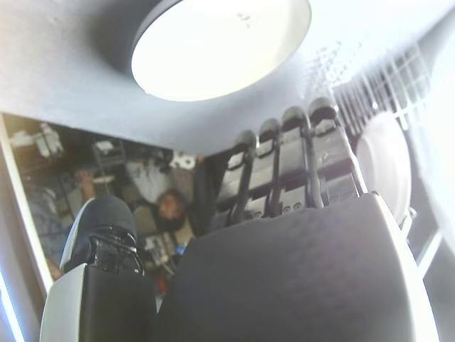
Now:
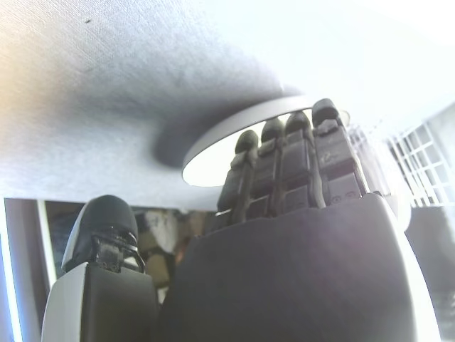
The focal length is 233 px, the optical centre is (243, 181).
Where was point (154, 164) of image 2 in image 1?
[105, 68]
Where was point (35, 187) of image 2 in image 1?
out of view
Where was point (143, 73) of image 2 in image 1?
out of view
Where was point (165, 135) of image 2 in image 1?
[105, 18]
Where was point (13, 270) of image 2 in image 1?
out of view
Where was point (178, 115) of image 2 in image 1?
out of view
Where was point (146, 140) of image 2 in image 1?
[85, 25]
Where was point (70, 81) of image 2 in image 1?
out of view
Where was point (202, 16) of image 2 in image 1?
out of view
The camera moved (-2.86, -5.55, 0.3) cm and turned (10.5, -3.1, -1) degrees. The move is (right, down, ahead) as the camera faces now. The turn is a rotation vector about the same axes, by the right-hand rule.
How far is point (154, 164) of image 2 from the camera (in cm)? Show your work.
Match in image 1: (105, 68)
Lens distortion: small
With the camera's turn undone = (105, 68) rotated by (-10.5, 3.1, 1) degrees = (131, 117)
Disparity in y = 117 - 164 = -47 px
Pixels from centre = 117 - 181 = -64 px
Depth = (focal length × move down - pixels from centre × move ahead) / disparity = (233 × (-5.55) - (-64) × 0.3) / (-47) = (-1293.15 - (-19.2)) / (-47) = -1273.95 / (-47) = 27.1 cm
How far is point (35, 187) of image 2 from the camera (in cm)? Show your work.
Match in image 1: out of view, so can't triangulate
Depth ≈ 22.6 cm
